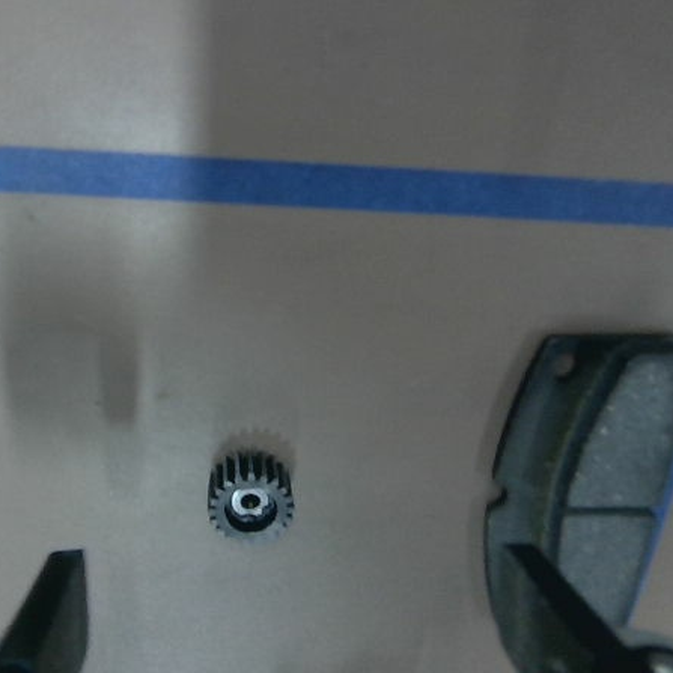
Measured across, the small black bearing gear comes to 0.8 in.
